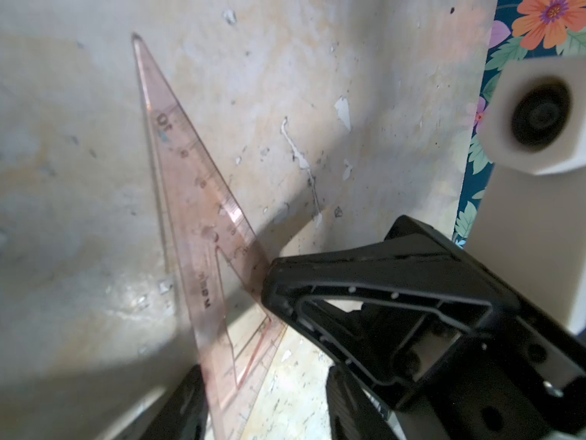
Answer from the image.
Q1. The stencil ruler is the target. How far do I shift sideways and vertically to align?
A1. 2.1 centimetres to the left; 4.9 centimetres up

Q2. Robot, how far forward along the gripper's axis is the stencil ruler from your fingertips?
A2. 1.6 centimetres

